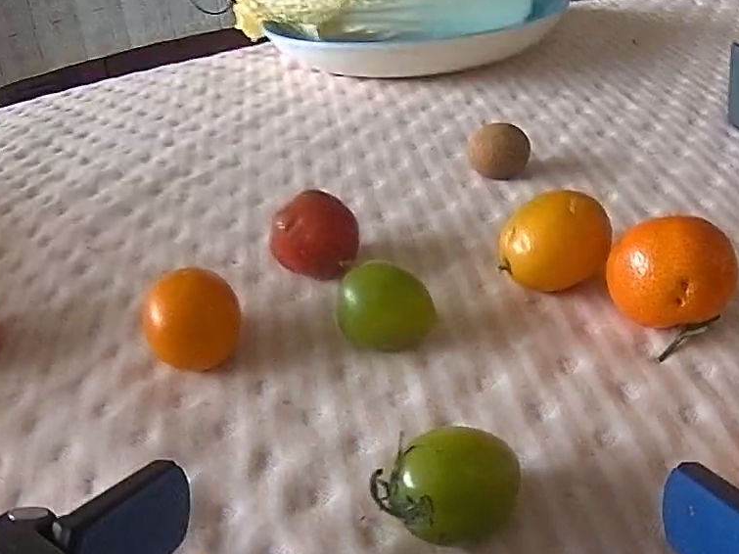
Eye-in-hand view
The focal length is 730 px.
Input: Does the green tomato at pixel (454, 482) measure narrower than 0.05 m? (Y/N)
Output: Y
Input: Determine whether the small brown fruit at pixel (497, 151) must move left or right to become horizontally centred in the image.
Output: Left
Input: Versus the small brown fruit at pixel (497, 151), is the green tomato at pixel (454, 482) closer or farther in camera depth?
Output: Closer
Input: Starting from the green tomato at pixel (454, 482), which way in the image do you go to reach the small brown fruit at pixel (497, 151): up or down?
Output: Up
